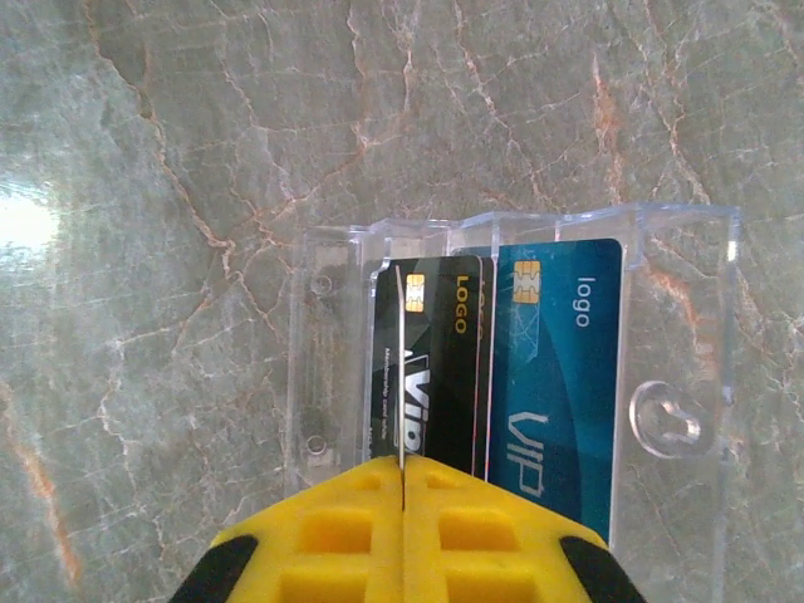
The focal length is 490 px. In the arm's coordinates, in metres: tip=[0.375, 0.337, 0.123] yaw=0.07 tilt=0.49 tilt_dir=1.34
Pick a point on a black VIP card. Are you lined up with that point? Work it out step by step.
Black VIP card: at (442, 285)
Spot straight below the gripper: (378, 413)
Error right in the picture ≈ 0.015 m
Error up in the picture ≈ 0.039 m
Picture right, in the arm's axes = (cos(yaw), sin(yaw)) = (cos(0.07), sin(0.07)) = (0.998, 0.070)
Picture up, in the arm's axes = (-sin(yaw), cos(yaw)) = (-0.070, 0.998)
Move = error right × picture right + error up × picture up = 0.015 × (0.998, 0.070) + 0.039 × (-0.070, 0.998) = (0.012, 0.040) m
New position = tip + move = (0.375, 0.337) + (0.012, 0.040) = (0.387, 0.377) m
Length of the move = √(0.012² + 0.040²) = 0.042 m
Lined up (within 0.02 m)? 0.042 ≥ 0.02, so no
